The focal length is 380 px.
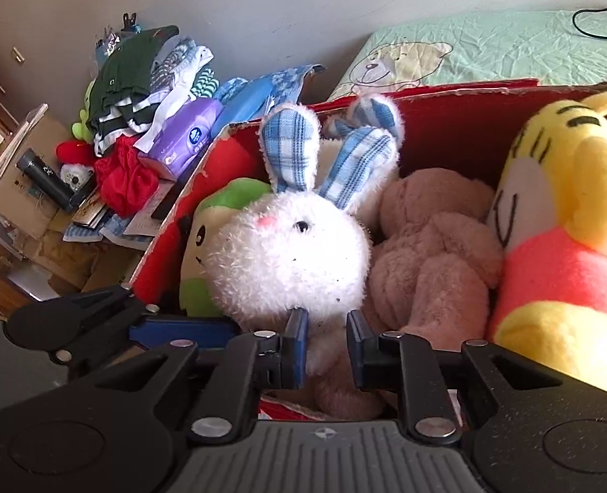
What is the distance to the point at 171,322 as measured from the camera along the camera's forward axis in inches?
7.47

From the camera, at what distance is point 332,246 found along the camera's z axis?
16.8cm

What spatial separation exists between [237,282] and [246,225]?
0.027m

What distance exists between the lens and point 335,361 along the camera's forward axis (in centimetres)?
16.8

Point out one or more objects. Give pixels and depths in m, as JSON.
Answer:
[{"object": "coral shirt", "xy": [577, 239], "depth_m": 0.118}, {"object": "pink fuzzy plush", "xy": [428, 259], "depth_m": 0.175}]

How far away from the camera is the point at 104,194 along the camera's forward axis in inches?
24.05

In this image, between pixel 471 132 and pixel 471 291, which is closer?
pixel 471 291

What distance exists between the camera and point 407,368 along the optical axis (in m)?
0.078

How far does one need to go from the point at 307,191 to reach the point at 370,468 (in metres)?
0.155

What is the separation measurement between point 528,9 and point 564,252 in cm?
55.0

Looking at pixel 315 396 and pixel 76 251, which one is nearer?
pixel 315 396

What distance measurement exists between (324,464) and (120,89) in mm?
754

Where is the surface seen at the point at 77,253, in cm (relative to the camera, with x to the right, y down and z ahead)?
(-75.1, 3.5, 111.0)

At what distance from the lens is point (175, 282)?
10.58 inches

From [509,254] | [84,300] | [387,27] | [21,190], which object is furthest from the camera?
[21,190]

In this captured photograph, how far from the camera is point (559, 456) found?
43 millimetres

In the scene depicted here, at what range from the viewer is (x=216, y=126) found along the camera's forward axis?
0.612 metres

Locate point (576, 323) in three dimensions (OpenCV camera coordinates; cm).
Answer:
(7.2, 2.2, 8.2)
